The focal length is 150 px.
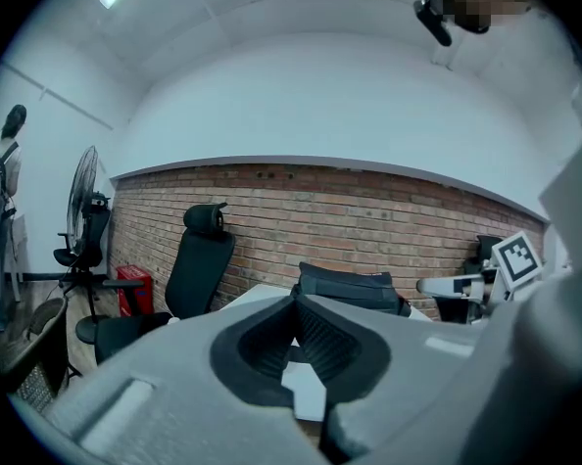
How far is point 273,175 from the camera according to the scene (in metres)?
0.824

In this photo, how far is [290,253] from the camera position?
777 millimetres

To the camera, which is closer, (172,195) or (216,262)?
(216,262)

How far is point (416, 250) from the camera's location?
0.649 m

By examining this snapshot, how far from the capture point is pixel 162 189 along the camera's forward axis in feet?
3.325

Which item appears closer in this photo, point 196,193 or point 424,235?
point 424,235

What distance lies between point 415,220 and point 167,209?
1707 millimetres

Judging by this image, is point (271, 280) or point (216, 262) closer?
point (216, 262)

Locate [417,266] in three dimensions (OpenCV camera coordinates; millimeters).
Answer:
(683, 194, 641)

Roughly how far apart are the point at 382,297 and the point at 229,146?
3.251 feet

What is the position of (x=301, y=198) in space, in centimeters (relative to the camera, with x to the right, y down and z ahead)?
(5.6, -18.7, 78.6)

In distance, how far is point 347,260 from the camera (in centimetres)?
71.9

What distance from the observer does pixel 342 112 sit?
626 millimetres

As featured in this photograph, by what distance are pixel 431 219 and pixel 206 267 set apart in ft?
3.948

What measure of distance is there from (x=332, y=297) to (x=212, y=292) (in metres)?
0.496

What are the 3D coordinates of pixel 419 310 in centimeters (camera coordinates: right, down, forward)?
(72.0, 45.3, 61.8)

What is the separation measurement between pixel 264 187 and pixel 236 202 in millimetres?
192

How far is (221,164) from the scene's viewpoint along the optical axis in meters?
0.900

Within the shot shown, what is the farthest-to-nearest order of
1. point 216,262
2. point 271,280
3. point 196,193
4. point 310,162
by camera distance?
point 196,193 → point 271,280 → point 310,162 → point 216,262

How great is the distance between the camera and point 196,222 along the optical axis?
2.245ft

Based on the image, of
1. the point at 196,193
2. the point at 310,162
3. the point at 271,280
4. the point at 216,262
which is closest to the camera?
the point at 216,262

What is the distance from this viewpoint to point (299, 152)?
660 millimetres

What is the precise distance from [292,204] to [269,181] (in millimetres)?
196
